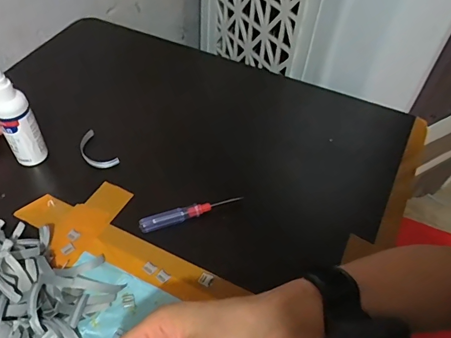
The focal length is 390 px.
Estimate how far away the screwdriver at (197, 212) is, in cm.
44.2
